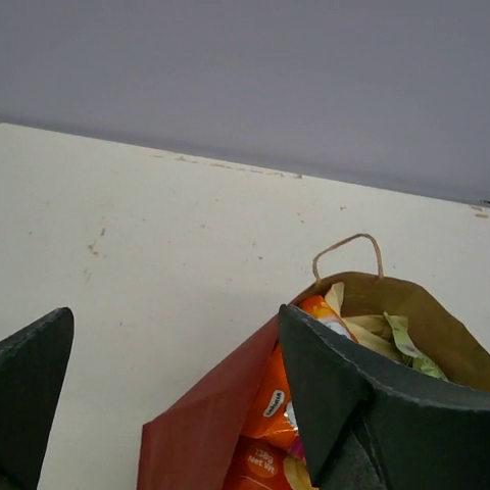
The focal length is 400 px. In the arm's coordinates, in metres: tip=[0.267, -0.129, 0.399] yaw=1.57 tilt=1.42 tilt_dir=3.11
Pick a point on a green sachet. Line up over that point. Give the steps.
Green sachet: at (414, 357)
Going straight down, the gripper lands at: (126, 446)
Gap right in the image: about 0.242 m
Gap up in the image: about 0.049 m
Image right, in the arm's axes = (cos(yaw), sin(yaw)) = (cos(1.57), sin(1.57)) = (0.001, 1.000)
Image up, in the arm's axes = (-sin(yaw), cos(yaw)) = (-1.000, 0.001)
Move = gap right * image right + gap up * image up = 0.242 * (0.001, 1.000) + 0.049 * (-1.000, 0.001) = (-0.049, 0.242) m
Target = tip + move = (0.267, -0.129) + (-0.049, 0.242) = (0.218, 0.113) m
Distance to move = sqrt((-0.049)^2 + 0.242^2) = 0.247 m
Lined up before the move (within 0.02 m)? 0.247 >= 0.02, so no
